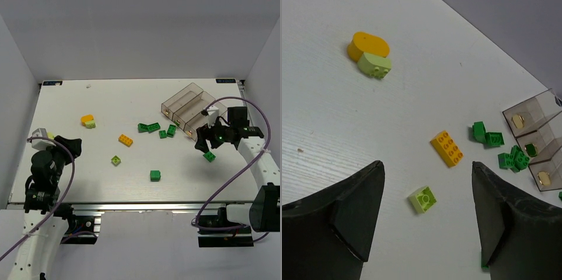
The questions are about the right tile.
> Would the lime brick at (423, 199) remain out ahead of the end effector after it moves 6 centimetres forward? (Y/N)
Y
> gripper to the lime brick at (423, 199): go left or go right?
left
